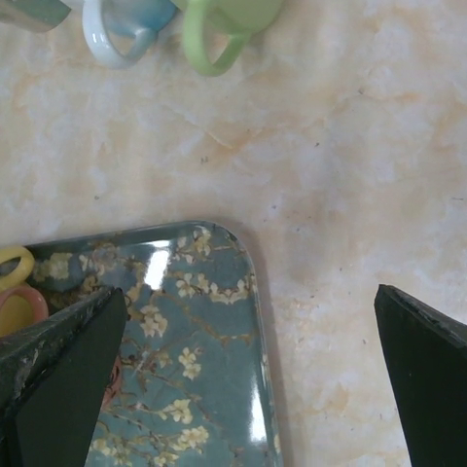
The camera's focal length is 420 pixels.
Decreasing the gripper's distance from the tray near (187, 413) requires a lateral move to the left.
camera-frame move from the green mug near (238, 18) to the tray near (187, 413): 4 centimeters left, 28 centimeters down and 6 centimeters forward
